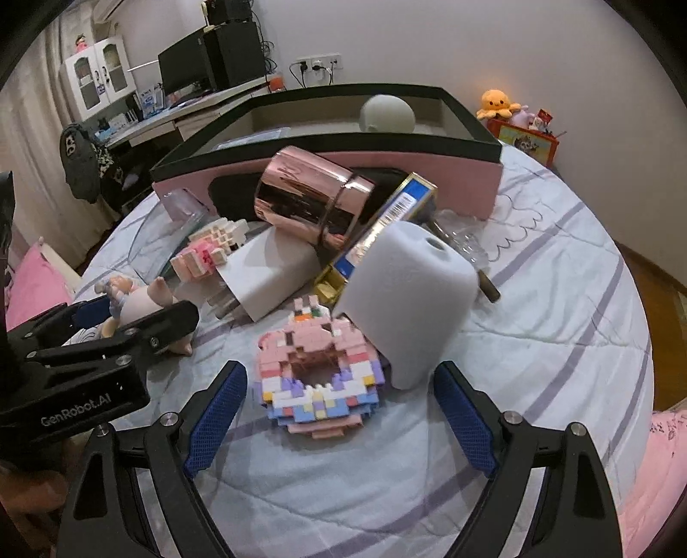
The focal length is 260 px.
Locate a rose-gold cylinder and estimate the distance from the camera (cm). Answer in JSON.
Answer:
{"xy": [314, 202], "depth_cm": 12.0}

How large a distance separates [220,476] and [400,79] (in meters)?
1.44

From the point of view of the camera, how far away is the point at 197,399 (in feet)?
0.26

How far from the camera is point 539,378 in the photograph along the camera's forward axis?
3.78 inches

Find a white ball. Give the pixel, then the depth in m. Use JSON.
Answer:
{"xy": [387, 114], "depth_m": 0.155}

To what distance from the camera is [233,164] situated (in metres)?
0.16

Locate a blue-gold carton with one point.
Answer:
(387, 223)

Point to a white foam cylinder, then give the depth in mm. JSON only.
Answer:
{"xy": [412, 296], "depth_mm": 89}

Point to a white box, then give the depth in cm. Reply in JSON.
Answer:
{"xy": [266, 271], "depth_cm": 13.4}

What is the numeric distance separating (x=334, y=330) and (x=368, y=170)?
10.4 cm

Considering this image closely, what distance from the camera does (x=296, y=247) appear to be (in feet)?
0.46

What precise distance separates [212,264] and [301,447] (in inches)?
4.33

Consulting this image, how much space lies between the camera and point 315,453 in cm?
9.4

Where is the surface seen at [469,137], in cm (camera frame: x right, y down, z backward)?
(11.3, -13.5, -17.9)

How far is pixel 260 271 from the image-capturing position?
0.442 feet

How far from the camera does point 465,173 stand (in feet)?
0.47

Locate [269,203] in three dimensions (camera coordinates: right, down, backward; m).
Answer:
(-0.034, -0.045, -0.124)

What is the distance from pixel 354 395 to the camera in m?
0.09

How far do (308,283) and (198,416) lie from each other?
9.5 cm

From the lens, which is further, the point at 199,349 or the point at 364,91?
the point at 364,91

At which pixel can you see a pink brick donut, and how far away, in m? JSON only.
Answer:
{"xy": [320, 378], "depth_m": 0.103}

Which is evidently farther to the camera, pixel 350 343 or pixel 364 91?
pixel 364 91

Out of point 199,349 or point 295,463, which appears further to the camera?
point 199,349
